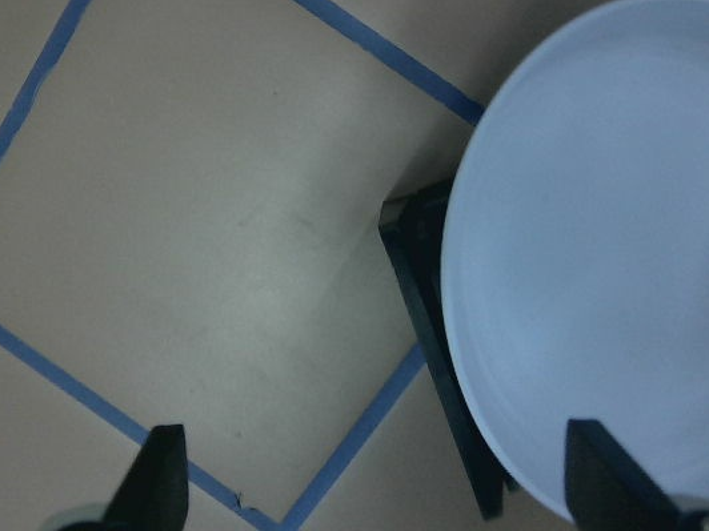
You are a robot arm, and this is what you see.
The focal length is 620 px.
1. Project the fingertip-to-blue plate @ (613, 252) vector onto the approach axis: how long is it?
122 millimeters
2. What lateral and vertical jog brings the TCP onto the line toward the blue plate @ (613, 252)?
117 millimeters to the right; 27 millimeters up
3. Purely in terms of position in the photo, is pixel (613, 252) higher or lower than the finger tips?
higher
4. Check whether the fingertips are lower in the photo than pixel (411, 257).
yes
